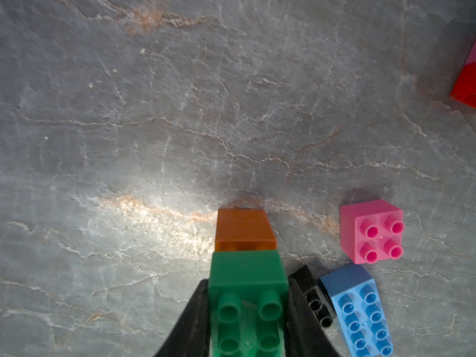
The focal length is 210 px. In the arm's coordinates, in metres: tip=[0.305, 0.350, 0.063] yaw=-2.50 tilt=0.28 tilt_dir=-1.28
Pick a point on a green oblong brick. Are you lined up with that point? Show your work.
Green oblong brick: pixel (248, 270)
Where the gripper would land: (246, 293)
Offset right in the picture ≈ 0.001 m
Offset up in the picture ≈ 0.014 m
Picture right, in the arm's axes = (cos(yaw), sin(yaw)) = (cos(-2.50), sin(-2.50)) = (-0.801, -0.598)
Picture up, in the arm's axes = (-sin(yaw), cos(yaw)) = (0.598, -0.801)
Move = offset right × picture right + offset up × picture up = 0.001 × (-0.801, -0.598) + 0.014 × (0.598, -0.801) = (0.008, -0.012) m
Target = tip + move = (0.305, 0.350) + (0.008, -0.012) = (0.313, 0.338) m
Length of the move = √(0.008² + (-0.012)²) = 0.014 m
Lined up (within 0.02 m)? 0.014 < 0.02, so yes
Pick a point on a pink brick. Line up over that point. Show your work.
Pink brick: pixel (371, 231)
Where the gripper would land: (246, 293)
Offset right in the picture ≈ 0.081 m
Offset up in the picture ≈ 0.010 m
Picture right, in the arm's axes = (cos(yaw), sin(yaw)) = (cos(-2.50), sin(-2.50)) = (-0.801, -0.598)
Picture up, in the arm's axes = (-sin(yaw), cos(yaw)) = (0.598, -0.801)
Move = offset right × picture right + offset up × picture up = 0.081 × (-0.801, -0.598) + 0.010 × (0.598, -0.801) = (-0.059, -0.056) m
Target = tip + move = (0.305, 0.350) + (-0.059, -0.056) = (0.246, 0.294) m
Length of the move = √((-0.059)² + (-0.056)²) = 0.081 m
Lined up already (within 0.02 m)? 0.081 ≥ 0.02, so no
